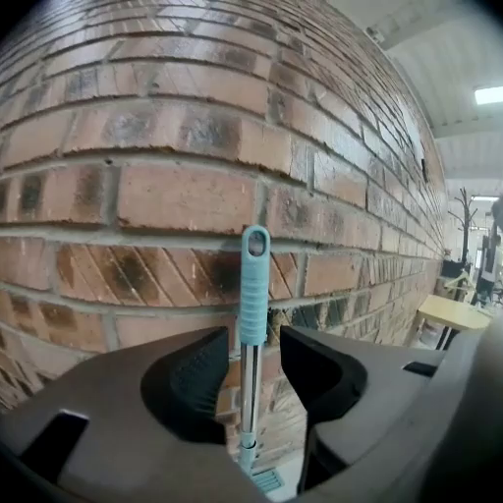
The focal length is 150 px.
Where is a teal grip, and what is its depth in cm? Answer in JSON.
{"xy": [255, 267], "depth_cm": 11.6}
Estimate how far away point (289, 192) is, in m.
0.138
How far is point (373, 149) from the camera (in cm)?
19.9
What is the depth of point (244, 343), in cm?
10.7
